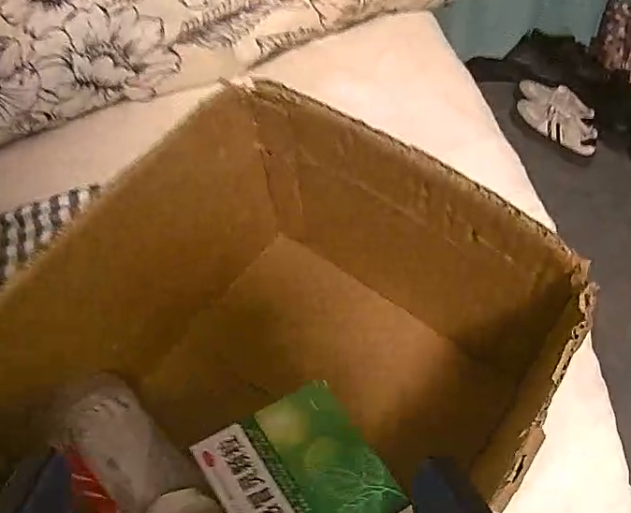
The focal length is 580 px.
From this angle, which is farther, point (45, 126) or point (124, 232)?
point (45, 126)

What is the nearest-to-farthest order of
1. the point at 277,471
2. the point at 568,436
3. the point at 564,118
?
the point at 277,471 → the point at 568,436 → the point at 564,118

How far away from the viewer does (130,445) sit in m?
0.282

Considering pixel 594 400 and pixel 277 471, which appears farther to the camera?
pixel 594 400

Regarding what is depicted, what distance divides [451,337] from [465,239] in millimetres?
101

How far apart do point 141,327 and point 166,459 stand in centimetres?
8.4

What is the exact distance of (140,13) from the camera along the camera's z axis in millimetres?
458

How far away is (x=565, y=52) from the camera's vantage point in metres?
1.236

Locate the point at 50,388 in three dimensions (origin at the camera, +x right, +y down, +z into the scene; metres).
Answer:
(-0.144, 0.071, 0.283)

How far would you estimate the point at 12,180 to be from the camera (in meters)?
0.465

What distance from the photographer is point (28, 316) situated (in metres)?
0.250

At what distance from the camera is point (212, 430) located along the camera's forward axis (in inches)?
13.43

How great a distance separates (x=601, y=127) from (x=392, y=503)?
1224 mm

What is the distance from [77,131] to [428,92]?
0.328 metres

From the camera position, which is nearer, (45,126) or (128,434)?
(128,434)

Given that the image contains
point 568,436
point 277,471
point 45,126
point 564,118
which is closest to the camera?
point 277,471

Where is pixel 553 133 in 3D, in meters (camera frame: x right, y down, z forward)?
(0.531, -0.276, 1.177)

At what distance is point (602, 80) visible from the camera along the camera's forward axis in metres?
1.186

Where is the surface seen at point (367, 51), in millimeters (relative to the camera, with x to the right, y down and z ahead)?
(55, -202, 542)

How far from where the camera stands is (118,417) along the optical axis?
11.48 inches

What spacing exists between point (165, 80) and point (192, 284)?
0.239 m

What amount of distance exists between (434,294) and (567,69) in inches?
44.43

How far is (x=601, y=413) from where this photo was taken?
1.164 feet
